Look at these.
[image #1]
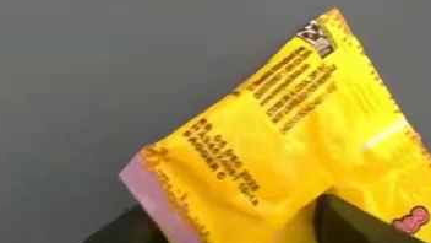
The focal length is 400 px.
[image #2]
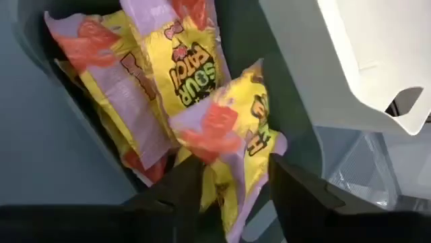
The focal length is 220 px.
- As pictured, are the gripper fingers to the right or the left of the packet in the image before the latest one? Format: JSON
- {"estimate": "left"}
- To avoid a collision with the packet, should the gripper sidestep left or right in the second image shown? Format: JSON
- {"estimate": "right"}
